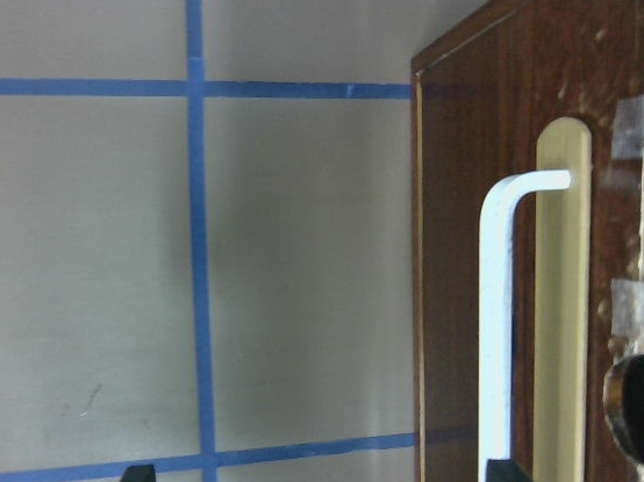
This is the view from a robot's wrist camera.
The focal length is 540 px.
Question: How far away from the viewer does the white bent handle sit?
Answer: 8.3 inches

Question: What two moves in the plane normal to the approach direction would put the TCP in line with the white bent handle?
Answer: right: 3.0 inches, then up: 3.3 inches

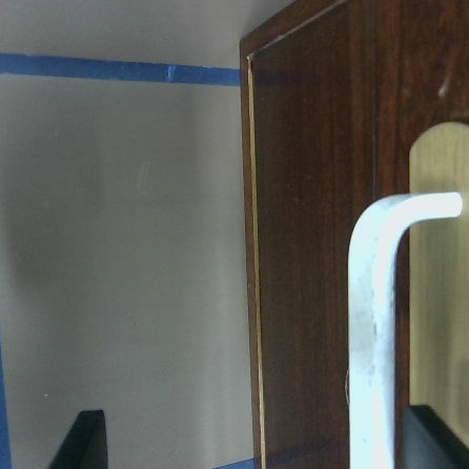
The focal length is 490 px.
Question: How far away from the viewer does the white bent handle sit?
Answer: 5.4 inches

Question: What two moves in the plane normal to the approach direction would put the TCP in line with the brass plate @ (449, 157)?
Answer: right: 2.3 inches, then up: 3.3 inches

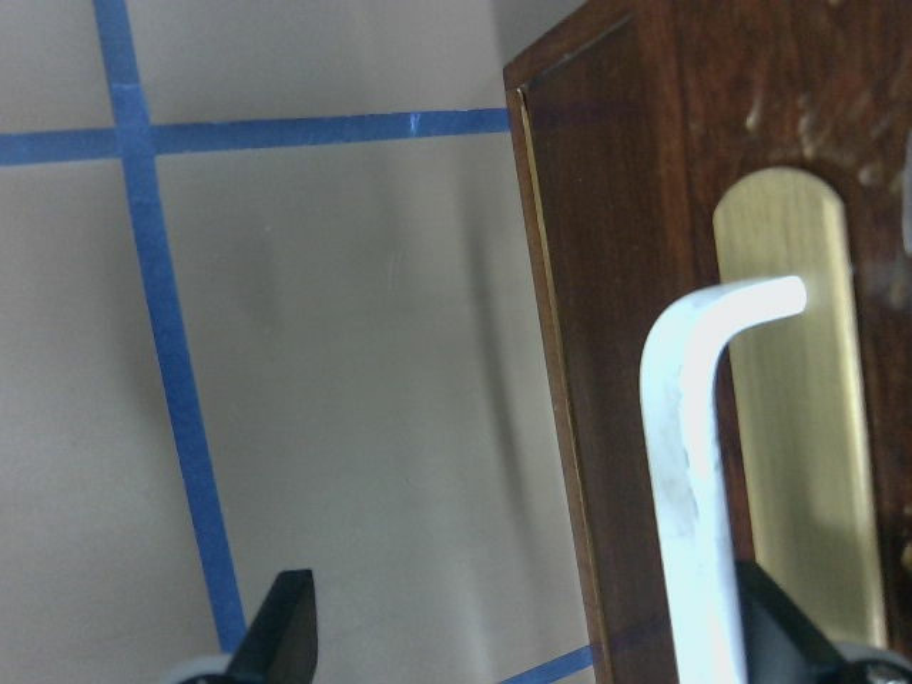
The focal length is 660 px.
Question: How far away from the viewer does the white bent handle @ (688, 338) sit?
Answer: 5.4 inches

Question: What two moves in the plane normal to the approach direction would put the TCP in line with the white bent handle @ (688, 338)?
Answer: right: 1.4 inches, then up: 2.4 inches

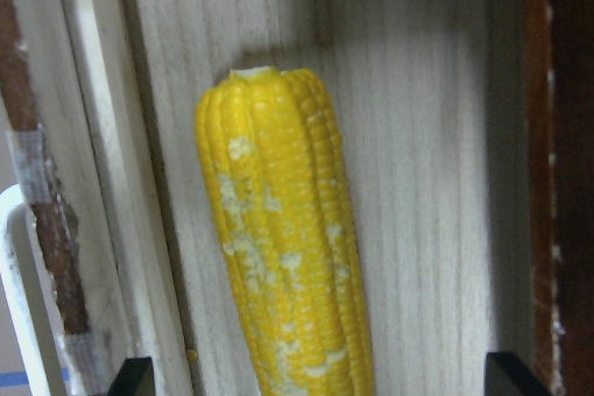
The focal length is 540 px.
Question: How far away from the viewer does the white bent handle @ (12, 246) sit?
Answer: 7.6 inches

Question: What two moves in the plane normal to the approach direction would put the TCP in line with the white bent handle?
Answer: left: 4.2 inches, then up: 1.1 inches

